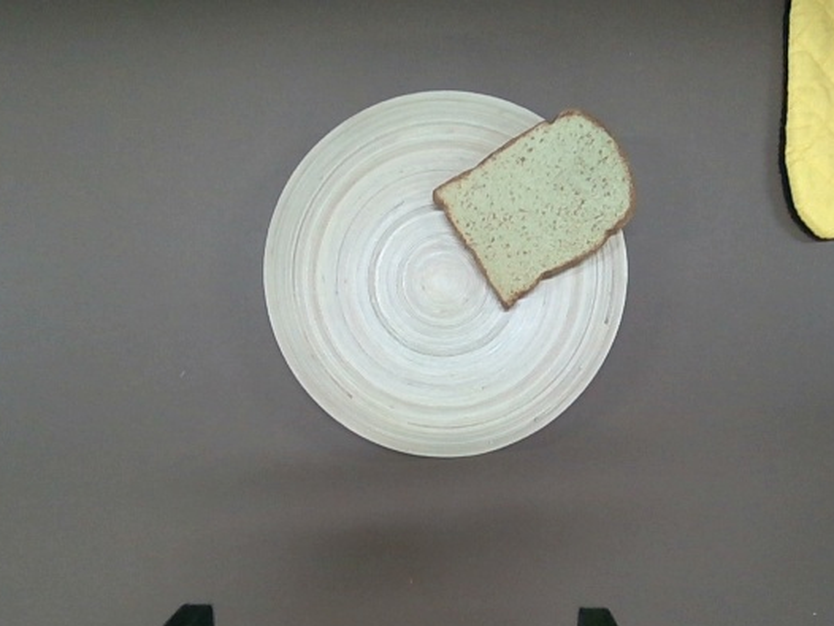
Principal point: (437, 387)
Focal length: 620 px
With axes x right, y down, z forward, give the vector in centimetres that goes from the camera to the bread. [8.8, -15.2, 49.4]
